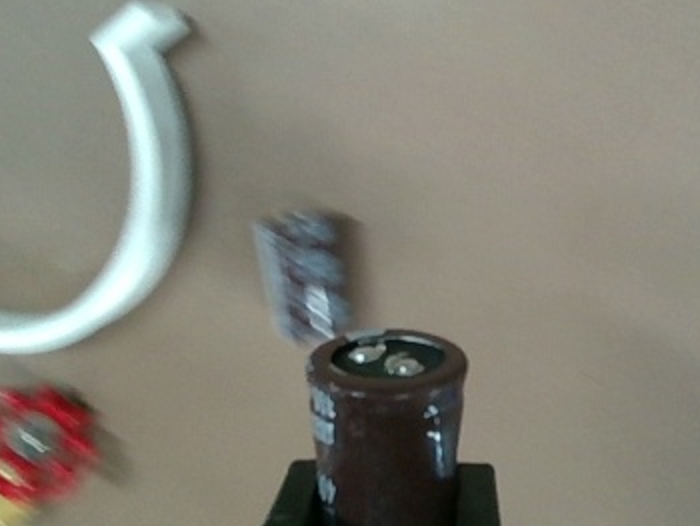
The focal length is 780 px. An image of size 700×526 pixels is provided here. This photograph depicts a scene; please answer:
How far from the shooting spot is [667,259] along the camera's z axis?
27.9 centimetres

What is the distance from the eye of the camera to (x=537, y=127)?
0.927 feet

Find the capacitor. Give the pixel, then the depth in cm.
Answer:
(387, 503), 13.5 cm

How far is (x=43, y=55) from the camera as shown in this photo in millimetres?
335

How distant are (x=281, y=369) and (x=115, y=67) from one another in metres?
0.138

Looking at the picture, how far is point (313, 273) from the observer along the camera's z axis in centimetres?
29.6

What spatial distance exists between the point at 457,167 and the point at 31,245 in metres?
0.194

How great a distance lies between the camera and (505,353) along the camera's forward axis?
12.08 inches

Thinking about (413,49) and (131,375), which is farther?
(131,375)

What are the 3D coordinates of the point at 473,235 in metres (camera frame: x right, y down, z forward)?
(0.048, -0.011, 0.299)

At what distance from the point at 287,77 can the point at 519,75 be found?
9.1cm

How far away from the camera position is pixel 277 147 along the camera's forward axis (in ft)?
1.031

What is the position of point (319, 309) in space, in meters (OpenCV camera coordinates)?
(-0.011, 0.017, 0.299)

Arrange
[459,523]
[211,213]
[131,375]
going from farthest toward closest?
[131,375], [211,213], [459,523]

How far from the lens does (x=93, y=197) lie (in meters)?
0.344

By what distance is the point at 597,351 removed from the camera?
296 mm

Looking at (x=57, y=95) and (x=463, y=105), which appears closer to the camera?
(x=463, y=105)

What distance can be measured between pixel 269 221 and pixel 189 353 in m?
0.072
